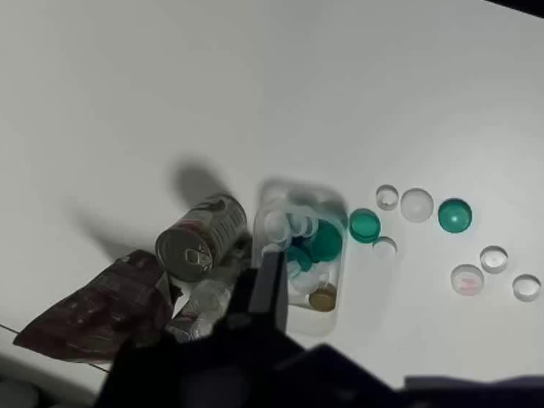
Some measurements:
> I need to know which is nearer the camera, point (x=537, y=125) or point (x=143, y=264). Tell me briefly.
The closer one is point (x=537, y=125).
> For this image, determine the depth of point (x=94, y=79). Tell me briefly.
It's 68.7 cm away.
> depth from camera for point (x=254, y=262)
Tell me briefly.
It's roughly 67.4 cm from the lens.
